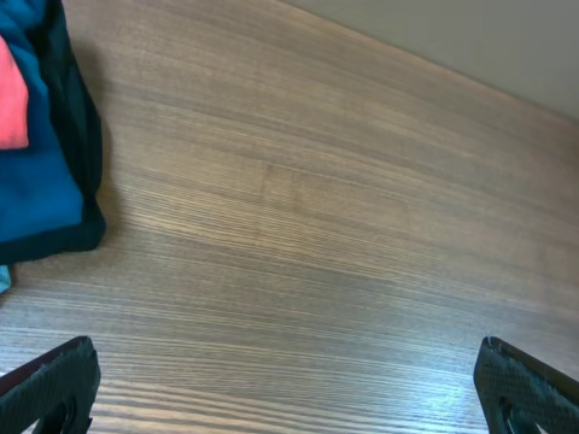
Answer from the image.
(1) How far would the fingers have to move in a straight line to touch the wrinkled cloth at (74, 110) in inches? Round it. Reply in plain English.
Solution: Straight-line range from the fingertips to the wrinkled cloth at (74, 110): 11 inches.
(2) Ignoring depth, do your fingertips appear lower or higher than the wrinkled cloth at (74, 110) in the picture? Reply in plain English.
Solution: The fingertips are lower in the picture.
